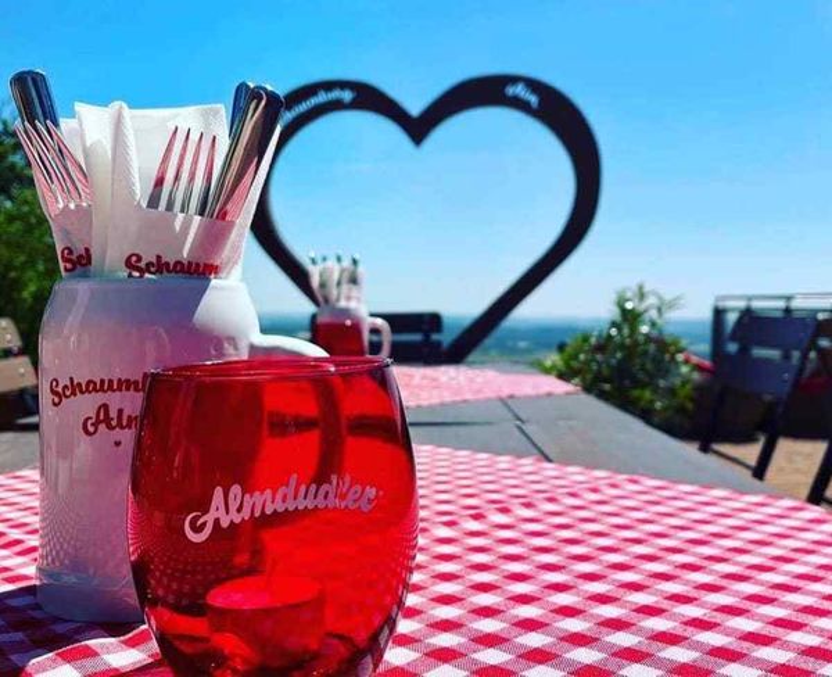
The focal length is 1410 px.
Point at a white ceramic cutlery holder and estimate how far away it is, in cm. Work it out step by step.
Location: (110, 409)
Opposite edges: (46, 609), (168, 215)
Apparent size = √((168 − 46)² + (609 − 215)²) = 412 px
Real size ≈ 16.4 cm
Depth = focal length × real size / apparent size = 1410 × 16.4 / 412 = 56.1 cm
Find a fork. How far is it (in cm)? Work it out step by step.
Location: (54, 167)
Opposite edges: (27, 121), (76, 206)
Apparent size = √((76 − 27)² + (206 − 121)²) = 98 px
Real size ≈ 4.0 cm
Depth = focal length × real size / apparent size = 1410 × 4.0 / 98 = 57.6 cm
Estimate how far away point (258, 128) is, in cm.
55.6
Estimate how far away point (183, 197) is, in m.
0.573
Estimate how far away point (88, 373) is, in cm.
55.8
